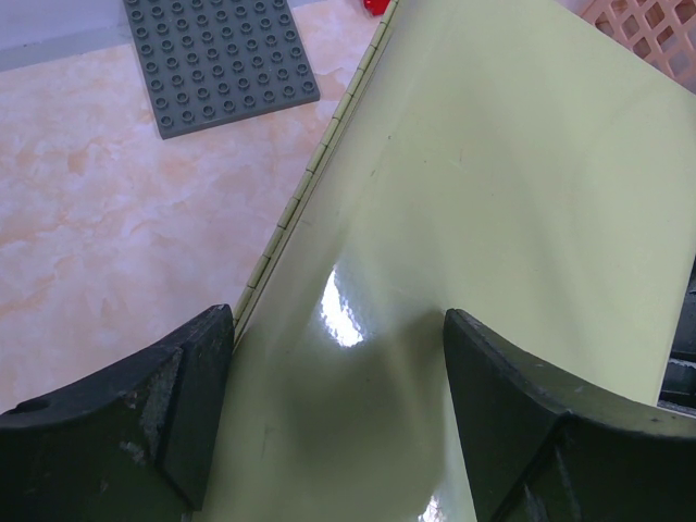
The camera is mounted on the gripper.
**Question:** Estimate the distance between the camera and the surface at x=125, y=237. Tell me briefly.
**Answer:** The surface at x=125, y=237 sits about 339 mm away.

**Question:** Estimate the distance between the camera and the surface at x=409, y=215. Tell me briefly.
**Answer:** The surface at x=409, y=215 sits about 151 mm away.

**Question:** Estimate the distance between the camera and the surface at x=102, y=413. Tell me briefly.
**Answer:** The surface at x=102, y=413 sits about 68 mm away.

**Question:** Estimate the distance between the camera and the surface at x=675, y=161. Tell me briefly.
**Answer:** The surface at x=675, y=161 sits about 192 mm away.

